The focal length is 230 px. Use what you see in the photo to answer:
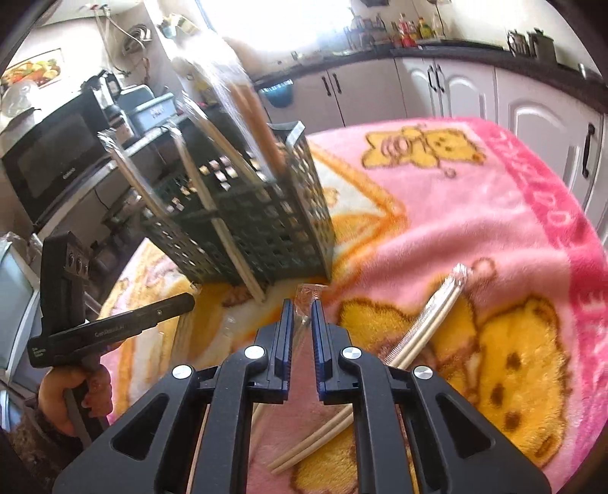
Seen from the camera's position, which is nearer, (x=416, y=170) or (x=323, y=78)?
(x=416, y=170)

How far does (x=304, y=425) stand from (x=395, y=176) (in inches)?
11.73

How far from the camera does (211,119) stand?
0.179 meters

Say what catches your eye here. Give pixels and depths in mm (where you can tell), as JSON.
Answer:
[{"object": "black microwave", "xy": [49, 160]}, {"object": "dark green perforated utensil basket", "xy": [265, 228], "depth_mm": 179}]

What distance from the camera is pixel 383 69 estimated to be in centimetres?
97.7

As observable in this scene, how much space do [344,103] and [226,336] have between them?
4.479 ft

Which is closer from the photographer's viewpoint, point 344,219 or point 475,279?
point 475,279

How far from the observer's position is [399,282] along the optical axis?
0.181 metres

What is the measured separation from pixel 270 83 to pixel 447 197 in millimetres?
1252

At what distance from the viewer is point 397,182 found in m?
0.275

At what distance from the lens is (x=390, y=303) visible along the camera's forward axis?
17.2 cm

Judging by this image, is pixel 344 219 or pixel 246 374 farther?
pixel 344 219

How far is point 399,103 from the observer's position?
111.7cm

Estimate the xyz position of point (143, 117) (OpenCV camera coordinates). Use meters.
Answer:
(-0.782, -0.648, 0.811)

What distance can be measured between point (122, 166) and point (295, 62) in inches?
70.61

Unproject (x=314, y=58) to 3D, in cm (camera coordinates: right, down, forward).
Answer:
(8.8, -130.8, 119.6)

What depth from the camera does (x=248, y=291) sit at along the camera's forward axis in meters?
0.232

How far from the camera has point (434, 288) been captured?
0.161 metres
